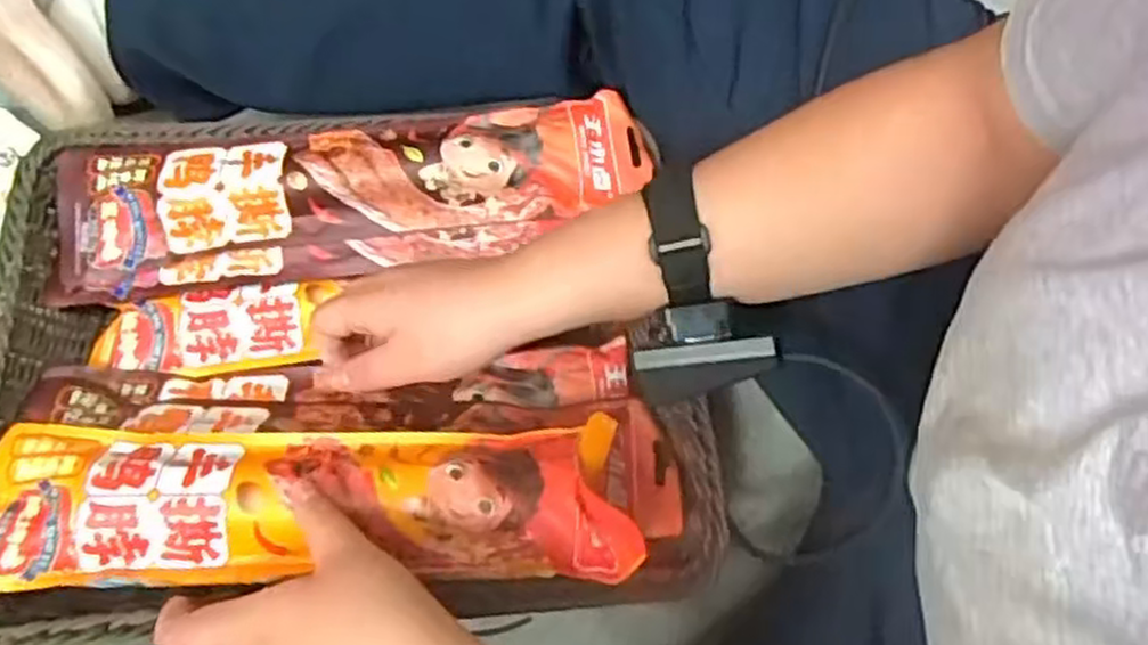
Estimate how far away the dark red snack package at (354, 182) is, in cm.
54.3
